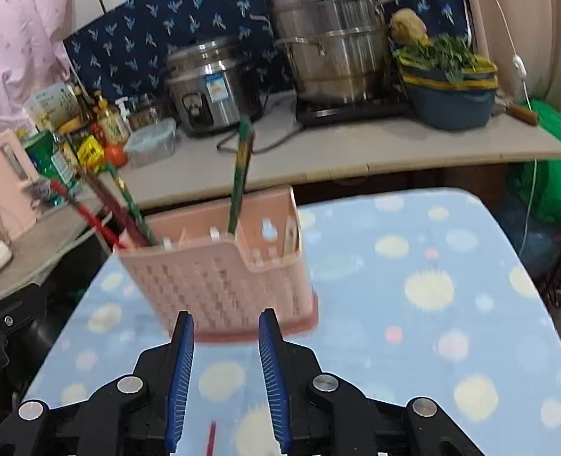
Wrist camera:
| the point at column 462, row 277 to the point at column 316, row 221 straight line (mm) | 242 |
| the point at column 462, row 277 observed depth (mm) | 356 |
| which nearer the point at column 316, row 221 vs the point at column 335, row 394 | point at column 335, row 394 |
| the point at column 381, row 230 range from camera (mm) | 463 |
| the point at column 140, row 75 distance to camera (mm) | 1063 |
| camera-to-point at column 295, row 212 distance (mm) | 317 |
